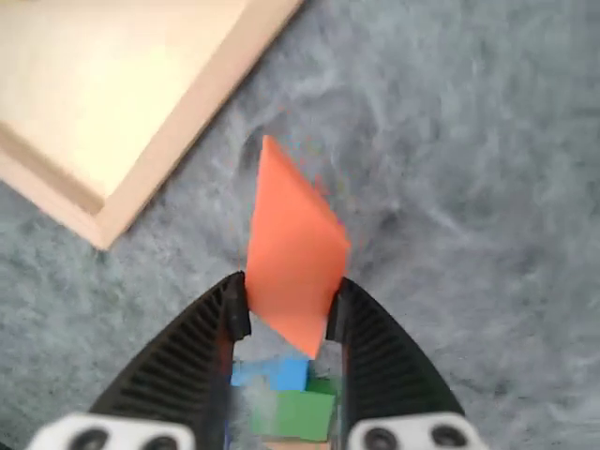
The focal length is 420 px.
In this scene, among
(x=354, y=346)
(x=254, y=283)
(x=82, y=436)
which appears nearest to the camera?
(x=82, y=436)

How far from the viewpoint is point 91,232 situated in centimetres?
16.1

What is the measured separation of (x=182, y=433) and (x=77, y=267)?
13.0 centimetres

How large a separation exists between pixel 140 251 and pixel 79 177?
0.119 ft

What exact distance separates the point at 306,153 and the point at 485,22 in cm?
7.0

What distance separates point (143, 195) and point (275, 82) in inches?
2.53

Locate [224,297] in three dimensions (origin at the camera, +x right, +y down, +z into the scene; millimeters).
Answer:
(-23, 20, 116)

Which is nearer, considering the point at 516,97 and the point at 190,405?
the point at 190,405

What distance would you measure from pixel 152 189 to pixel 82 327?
0.265ft

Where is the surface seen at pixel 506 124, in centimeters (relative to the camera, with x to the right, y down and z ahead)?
(6.9, -3.5, 14.7)

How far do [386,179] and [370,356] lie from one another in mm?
78

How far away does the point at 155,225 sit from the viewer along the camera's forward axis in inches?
6.57

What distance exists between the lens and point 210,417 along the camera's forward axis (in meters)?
0.080

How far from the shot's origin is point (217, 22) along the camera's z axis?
13.3cm

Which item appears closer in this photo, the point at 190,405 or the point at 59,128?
the point at 190,405

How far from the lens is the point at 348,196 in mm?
159

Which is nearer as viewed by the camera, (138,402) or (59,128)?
(138,402)

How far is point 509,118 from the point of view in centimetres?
14.6

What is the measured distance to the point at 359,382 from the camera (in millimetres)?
89

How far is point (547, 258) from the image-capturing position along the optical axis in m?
0.170

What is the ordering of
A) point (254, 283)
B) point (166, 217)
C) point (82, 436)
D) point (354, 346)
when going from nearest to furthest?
point (82, 436) → point (354, 346) → point (254, 283) → point (166, 217)

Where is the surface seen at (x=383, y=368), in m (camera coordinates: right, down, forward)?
(0.016, 0.031, 0.092)

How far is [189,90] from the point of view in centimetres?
14.2
